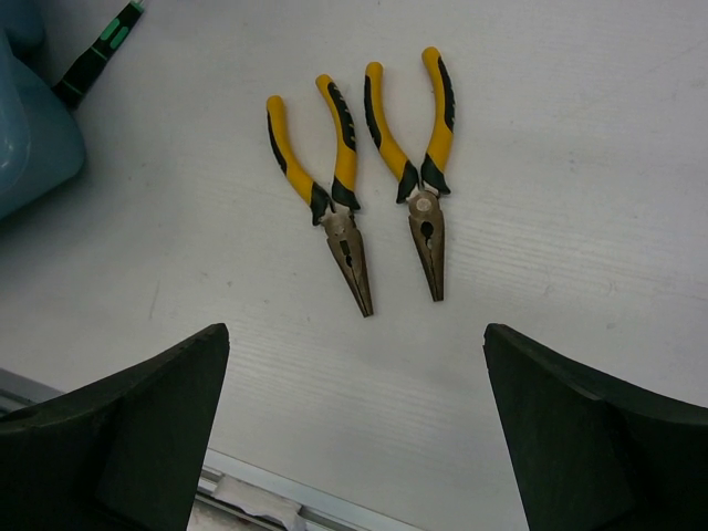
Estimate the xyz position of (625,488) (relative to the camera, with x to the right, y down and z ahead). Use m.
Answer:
(0.044, 0.036, 0.071)

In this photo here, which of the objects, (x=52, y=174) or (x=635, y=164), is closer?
(x=635, y=164)

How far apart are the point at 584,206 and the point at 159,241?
293 millimetres

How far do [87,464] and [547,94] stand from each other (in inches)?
11.53

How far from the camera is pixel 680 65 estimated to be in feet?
0.83

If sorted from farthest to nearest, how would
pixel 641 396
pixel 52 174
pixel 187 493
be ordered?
pixel 52 174 → pixel 187 493 → pixel 641 396

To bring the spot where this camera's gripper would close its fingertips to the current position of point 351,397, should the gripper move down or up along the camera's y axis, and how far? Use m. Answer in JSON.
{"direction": "down", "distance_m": 0.060}

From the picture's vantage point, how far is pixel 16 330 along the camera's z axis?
351 millimetres

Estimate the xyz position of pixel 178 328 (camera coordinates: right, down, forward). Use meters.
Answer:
(-0.131, 0.043, 0.315)

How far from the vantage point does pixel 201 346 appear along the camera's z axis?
0.13 metres

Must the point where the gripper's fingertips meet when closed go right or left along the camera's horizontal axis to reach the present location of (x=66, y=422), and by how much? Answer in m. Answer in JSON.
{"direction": "left", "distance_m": 0.046}

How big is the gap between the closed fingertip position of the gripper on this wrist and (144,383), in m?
0.07

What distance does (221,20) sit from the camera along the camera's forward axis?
332 mm

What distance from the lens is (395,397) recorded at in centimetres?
27.4

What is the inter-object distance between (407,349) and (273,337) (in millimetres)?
92

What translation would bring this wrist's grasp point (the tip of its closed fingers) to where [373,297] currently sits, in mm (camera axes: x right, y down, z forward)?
(11, -5, 134)

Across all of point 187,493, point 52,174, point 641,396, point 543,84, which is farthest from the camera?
point 52,174

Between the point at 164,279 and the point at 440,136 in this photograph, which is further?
the point at 164,279

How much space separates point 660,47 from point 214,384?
0.31 m

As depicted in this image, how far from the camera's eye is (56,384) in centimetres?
33.6

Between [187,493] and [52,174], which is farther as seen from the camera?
[52,174]

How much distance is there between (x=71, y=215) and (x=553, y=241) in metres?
0.36

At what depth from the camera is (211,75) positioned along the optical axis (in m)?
0.33

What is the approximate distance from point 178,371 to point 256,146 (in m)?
0.24

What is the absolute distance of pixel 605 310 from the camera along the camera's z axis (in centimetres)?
25.0

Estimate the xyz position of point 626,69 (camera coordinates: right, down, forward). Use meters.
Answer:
(0.162, -0.121, 0.260)

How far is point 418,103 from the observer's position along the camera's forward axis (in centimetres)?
28.9
